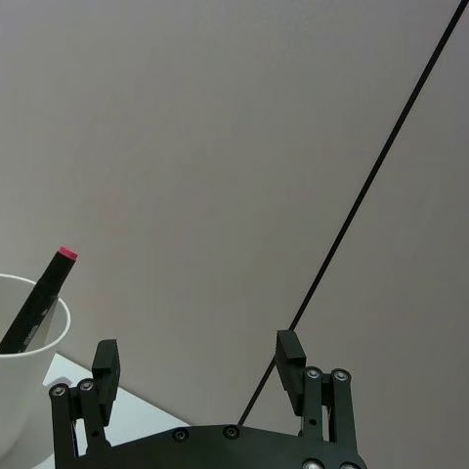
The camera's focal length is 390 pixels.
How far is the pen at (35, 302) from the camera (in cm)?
25.5
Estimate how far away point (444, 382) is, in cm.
27.7
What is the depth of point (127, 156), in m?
0.314
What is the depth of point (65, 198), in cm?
34.4
